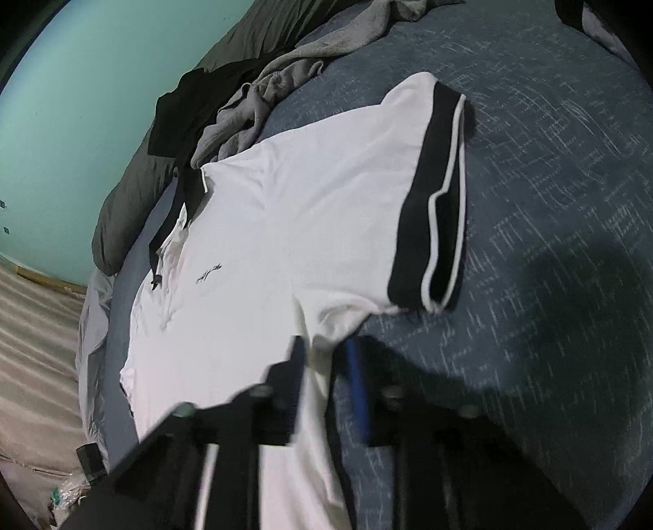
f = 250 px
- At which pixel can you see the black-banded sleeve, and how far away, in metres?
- (432, 212), 0.096 m
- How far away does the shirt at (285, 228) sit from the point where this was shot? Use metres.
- 0.180 m.
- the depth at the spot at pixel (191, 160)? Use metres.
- 0.359 m.
